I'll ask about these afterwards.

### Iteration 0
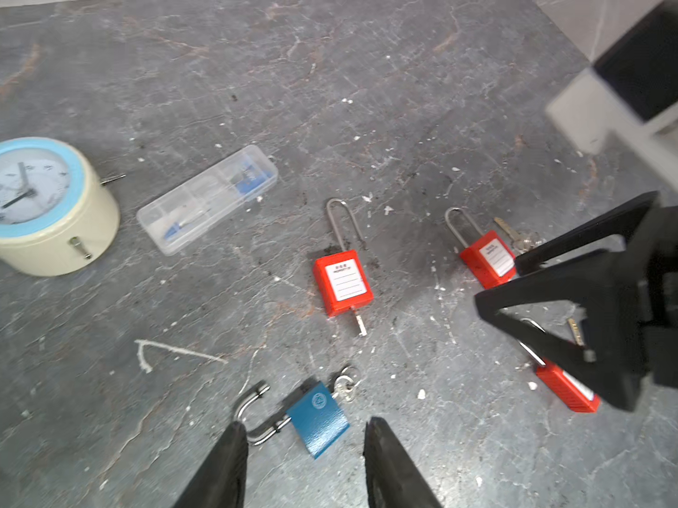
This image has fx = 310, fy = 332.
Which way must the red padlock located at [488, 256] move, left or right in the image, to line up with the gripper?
left
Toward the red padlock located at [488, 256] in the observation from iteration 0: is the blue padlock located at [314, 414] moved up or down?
up

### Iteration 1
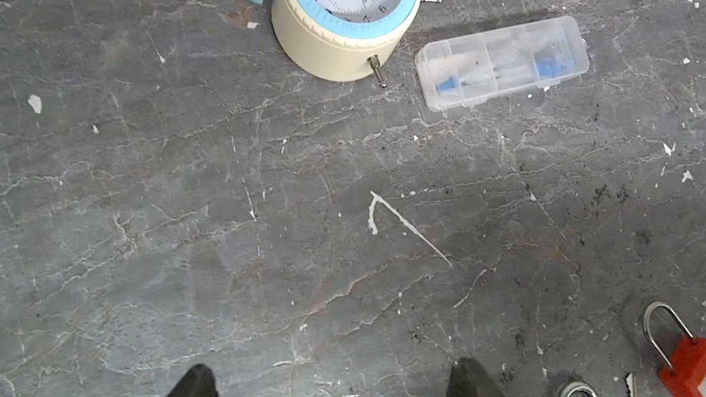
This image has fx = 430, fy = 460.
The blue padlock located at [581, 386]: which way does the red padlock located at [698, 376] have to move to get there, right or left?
left
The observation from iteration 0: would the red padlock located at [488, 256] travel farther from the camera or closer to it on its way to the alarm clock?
closer
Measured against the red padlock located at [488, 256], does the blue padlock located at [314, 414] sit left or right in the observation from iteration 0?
left
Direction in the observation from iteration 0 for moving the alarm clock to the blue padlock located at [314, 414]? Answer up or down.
down
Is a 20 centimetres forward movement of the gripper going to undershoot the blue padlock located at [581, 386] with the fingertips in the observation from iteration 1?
no
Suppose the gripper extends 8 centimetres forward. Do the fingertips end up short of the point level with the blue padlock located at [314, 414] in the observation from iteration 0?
yes
